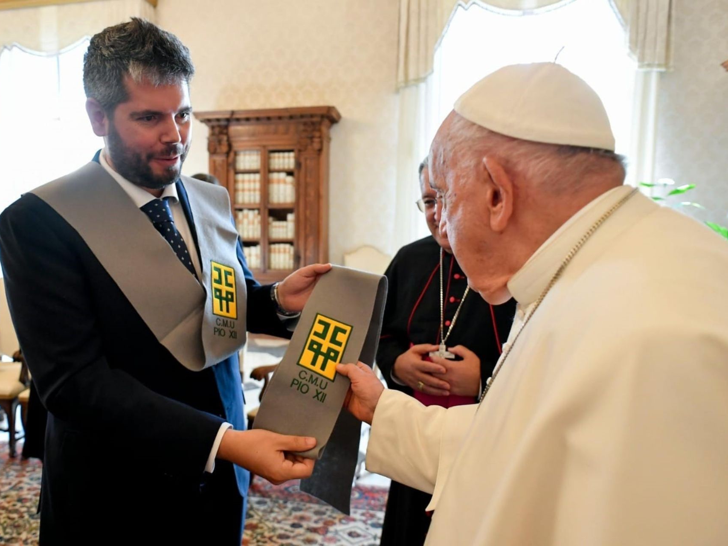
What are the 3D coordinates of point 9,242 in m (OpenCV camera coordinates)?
(-0.72, -0.06, 1.01)

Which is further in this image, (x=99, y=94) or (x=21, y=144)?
(x=21, y=144)

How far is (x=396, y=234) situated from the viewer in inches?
192

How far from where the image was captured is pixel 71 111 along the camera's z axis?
227 inches

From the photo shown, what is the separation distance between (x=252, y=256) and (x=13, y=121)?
11.5ft

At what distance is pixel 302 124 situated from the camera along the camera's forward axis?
4.75m

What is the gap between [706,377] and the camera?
583mm

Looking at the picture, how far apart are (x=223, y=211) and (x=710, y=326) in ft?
3.81

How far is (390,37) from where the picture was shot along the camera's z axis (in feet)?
16.0

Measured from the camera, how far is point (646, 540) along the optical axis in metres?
0.58

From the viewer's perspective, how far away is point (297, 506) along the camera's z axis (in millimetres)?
2984

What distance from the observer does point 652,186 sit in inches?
143

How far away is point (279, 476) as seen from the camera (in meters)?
1.03

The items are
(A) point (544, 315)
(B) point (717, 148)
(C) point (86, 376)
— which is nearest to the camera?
(A) point (544, 315)

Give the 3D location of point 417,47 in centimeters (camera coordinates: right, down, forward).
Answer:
(50, -208, 470)

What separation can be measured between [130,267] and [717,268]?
1.06m

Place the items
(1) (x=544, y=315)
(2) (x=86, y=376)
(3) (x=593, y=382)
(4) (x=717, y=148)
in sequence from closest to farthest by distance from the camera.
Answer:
1. (3) (x=593, y=382)
2. (1) (x=544, y=315)
3. (2) (x=86, y=376)
4. (4) (x=717, y=148)

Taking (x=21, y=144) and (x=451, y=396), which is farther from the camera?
(x=21, y=144)

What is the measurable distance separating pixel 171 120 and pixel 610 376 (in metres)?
1.02

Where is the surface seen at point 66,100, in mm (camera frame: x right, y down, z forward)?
(-3403, -1980, 5755)

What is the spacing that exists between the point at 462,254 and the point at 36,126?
6.54 m

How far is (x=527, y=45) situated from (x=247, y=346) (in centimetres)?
387
